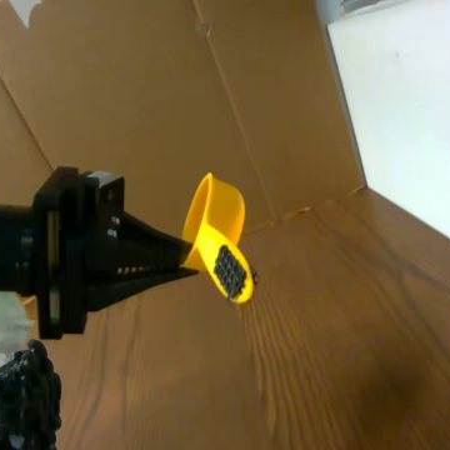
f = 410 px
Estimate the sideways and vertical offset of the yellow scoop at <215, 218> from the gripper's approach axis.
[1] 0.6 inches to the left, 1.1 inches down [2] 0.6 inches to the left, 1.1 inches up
[1]
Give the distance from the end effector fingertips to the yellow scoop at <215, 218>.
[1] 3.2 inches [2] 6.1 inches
[2]
